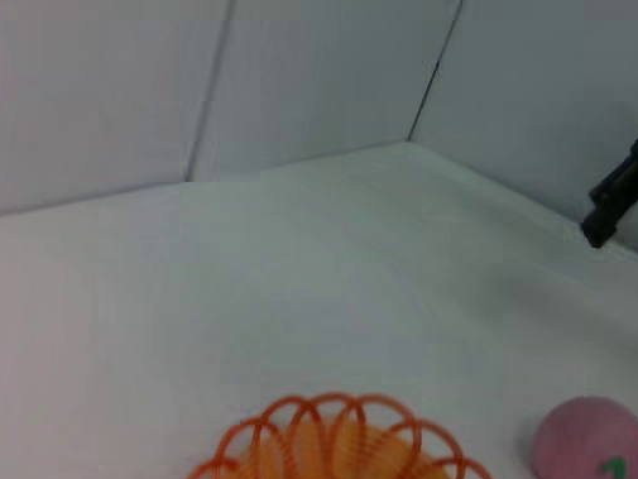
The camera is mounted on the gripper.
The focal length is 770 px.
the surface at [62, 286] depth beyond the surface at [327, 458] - 0.096 m
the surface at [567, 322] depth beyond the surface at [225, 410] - 0.223 m
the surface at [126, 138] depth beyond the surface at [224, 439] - 0.183 m
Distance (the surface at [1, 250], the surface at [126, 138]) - 0.131 m
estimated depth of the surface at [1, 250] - 0.499 m
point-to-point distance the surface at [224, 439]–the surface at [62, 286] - 0.159 m
